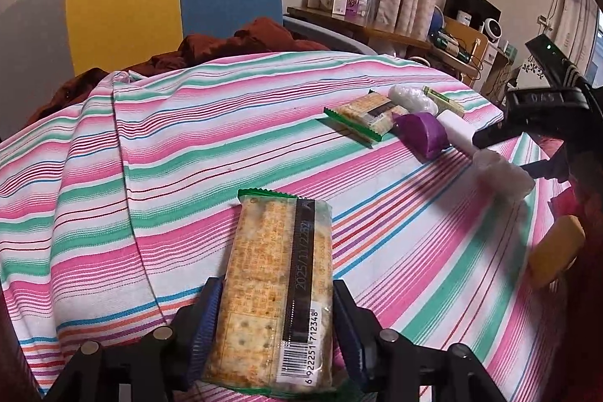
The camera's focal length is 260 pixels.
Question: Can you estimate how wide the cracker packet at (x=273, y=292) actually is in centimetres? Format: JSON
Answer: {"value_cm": 4.7}

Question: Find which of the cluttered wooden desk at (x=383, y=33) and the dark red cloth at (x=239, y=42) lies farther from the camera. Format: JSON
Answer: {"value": "cluttered wooden desk"}

